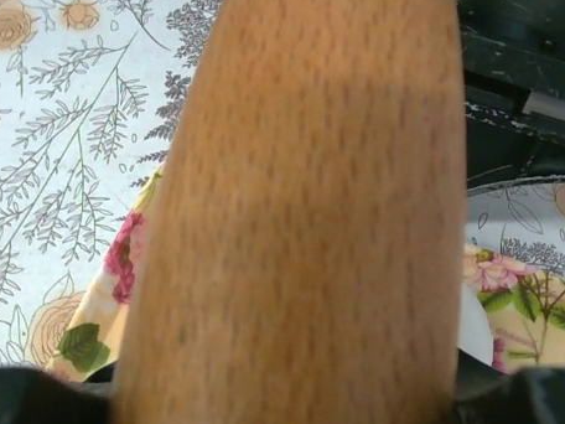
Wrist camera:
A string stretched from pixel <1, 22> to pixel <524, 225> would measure 29.0 centimeters.
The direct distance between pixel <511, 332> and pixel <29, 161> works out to 23.4 centimeters.
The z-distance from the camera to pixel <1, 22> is 29.3 centimeters.
